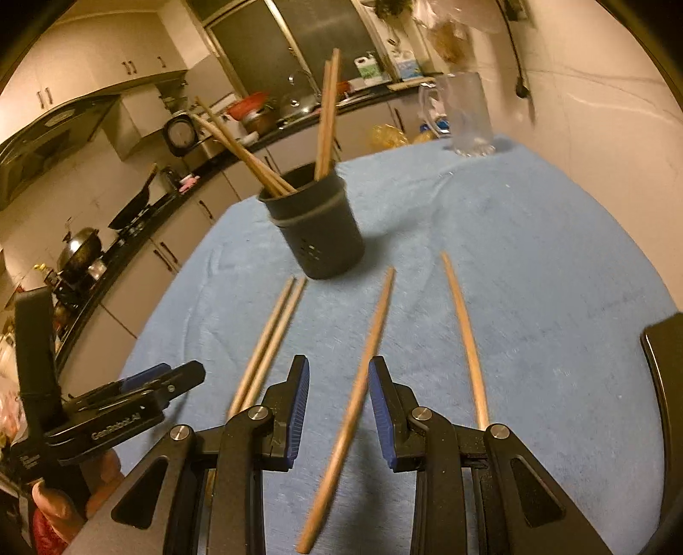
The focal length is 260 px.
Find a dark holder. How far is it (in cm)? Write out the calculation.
Pixel: (316, 222)
Opposite edges: (286, 240), (348, 202)
Size in the image = √((348 − 286)² + (240 − 202)²) = 73 px
Physical size ≈ 6.8 cm
Distance from the camera = focal length × physical size ÷ size in the image = 260 × 6.8 ÷ 73 = 24.2 cm
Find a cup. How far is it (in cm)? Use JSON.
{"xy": [461, 91], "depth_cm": 28.5}
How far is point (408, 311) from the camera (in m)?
0.202
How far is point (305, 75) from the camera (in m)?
1.424
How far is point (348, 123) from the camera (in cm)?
118.8
